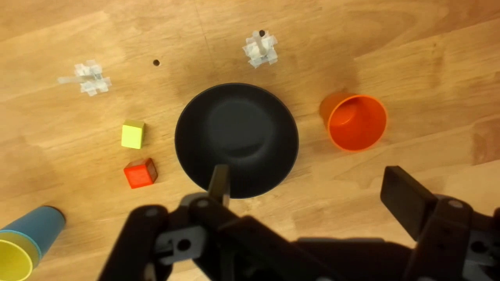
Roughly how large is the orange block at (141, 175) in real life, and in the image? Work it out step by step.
Physical span ~ 4.2 cm
Opposite edges: (136, 160), (145, 186)
Span in pixels = sqrt((145 - 136)**2 + (186 - 160)**2) = 28 px
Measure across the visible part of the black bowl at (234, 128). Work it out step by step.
Physical span ~ 17.2 cm
Opposite edges: (177, 120), (296, 159)
Span in pixels = sqrt((296 - 177)**2 + (159 - 120)**2) = 125 px
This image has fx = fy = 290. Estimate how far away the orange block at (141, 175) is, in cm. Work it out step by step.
Distance = focal length * physical span / span in pixels = 290 * 4.2 / 28 = 43.5 cm
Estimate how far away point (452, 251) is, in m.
0.083
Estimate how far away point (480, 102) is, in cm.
44.6
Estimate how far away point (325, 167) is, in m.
0.480
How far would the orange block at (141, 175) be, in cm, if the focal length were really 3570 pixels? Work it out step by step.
Distance = focal length * physical span / span in pixels = 3570 * 4.2 / 28 = 535.5 cm
